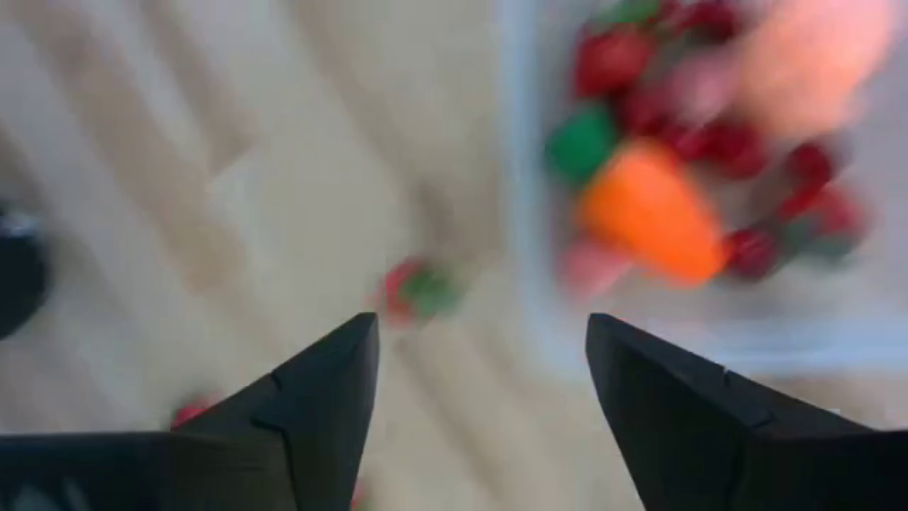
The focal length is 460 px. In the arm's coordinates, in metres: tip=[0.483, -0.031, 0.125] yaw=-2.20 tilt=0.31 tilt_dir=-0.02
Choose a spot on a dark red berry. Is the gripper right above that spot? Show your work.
Dark red berry: pixel (755, 253)
Spot straight below the gripper: (520, 263)
Error right in the picture ≈ 0.109 m
Error up in the picture ≈ 0.009 m
Picture right, in the arm's axes = (cos(yaw), sin(yaw)) = (cos(-2.20), sin(-2.20)) = (-0.589, -0.808)
Picture up, in the arm's axes = (-sin(yaw), cos(yaw)) = (0.808, -0.589)
Move = error right × picture right + error up × picture up = 0.109 × (-0.589, -0.808) + 0.009 × (0.808, -0.589) = (-0.057, -0.093) m
Goal = tip + move = (0.483, -0.031) + (-0.057, -0.093) = (0.426, -0.124) m
Distance to move = √((-0.057)² + (-0.093)²) = 0.109 m
Lined up (within 0.02 m)? 0.109 ≥ 0.02, so no
